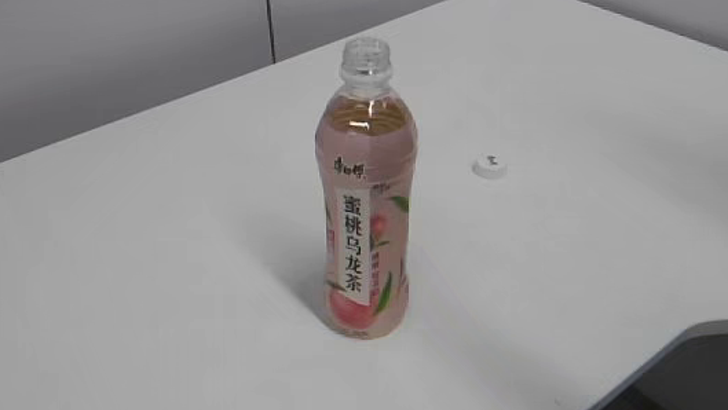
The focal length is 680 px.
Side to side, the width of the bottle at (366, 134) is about 0.053 m.
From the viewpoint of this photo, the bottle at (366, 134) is 0.386 m away.
